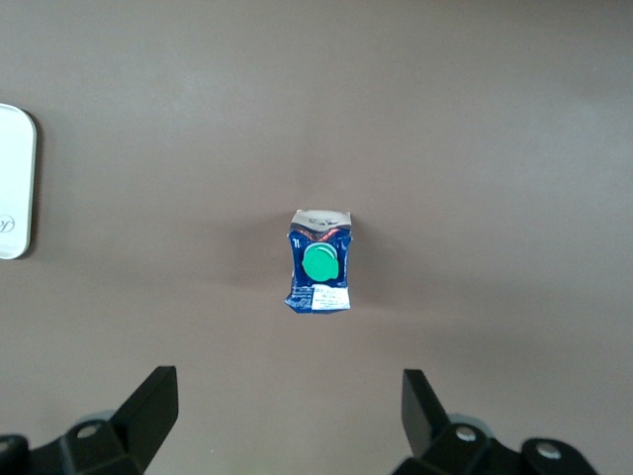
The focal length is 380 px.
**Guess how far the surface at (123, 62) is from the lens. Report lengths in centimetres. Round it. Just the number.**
51

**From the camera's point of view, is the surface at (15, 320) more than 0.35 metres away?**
yes

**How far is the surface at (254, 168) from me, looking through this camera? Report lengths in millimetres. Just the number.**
529

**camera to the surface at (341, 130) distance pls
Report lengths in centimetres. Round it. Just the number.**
51

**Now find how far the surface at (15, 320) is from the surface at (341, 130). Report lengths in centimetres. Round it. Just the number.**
58

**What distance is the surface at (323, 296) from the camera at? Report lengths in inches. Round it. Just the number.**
14

